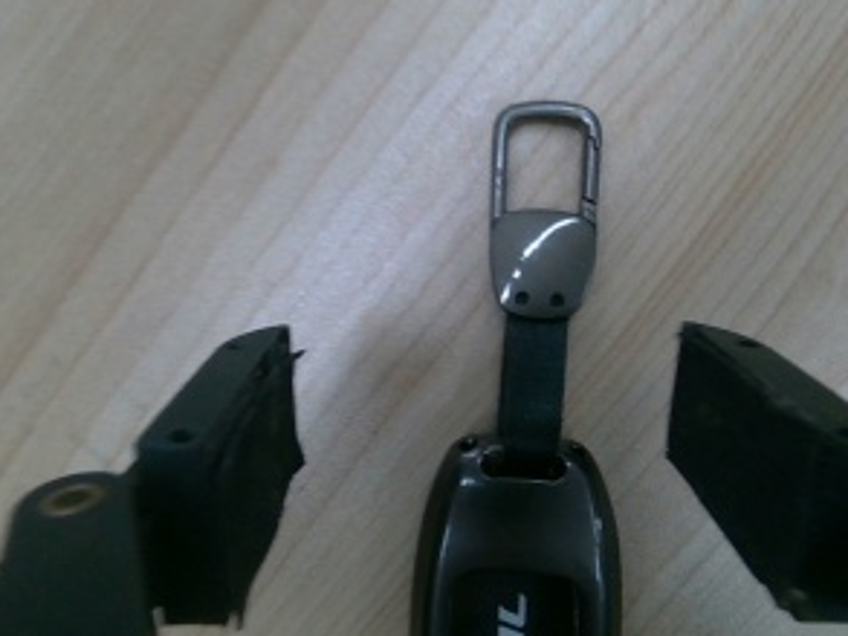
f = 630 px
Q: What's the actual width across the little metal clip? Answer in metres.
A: 0.021m
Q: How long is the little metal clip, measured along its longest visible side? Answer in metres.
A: 0.042m
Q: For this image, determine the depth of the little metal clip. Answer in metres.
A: 0.129m
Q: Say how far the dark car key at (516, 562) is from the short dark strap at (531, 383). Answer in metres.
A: 0.035m
